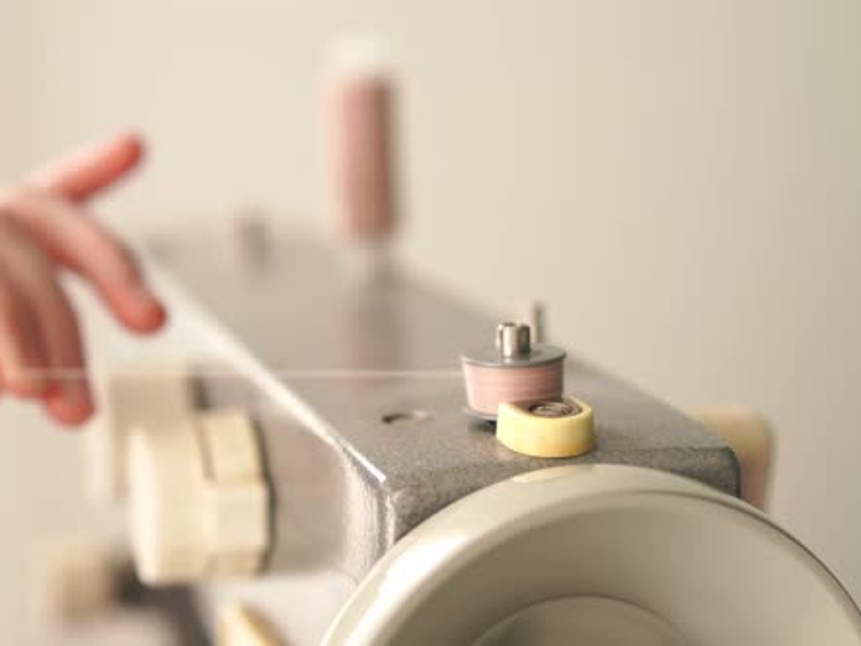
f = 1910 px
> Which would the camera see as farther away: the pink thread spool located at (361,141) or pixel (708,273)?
The pink thread spool located at (361,141).
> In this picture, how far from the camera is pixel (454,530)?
Approximately 0.281 m.
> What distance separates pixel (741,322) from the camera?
Approximately 0.375 m.
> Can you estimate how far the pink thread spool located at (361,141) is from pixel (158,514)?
Approximately 0.234 m.
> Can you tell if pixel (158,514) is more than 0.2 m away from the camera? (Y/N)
Y.
